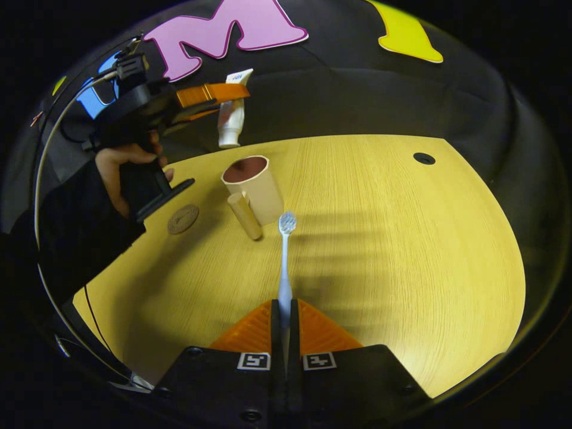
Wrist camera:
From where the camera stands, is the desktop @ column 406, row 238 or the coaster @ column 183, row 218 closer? Pretty sure it's the desktop.
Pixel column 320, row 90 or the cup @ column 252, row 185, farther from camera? The farther one is pixel column 320, row 90.
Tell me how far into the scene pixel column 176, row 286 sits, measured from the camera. The depth is 269 millimeters.
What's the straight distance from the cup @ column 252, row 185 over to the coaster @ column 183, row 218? About 234 millimeters, straight-line.
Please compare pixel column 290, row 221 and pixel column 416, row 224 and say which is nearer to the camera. Pixel column 290, row 221 sits closer.
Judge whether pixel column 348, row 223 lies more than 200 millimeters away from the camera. Yes.
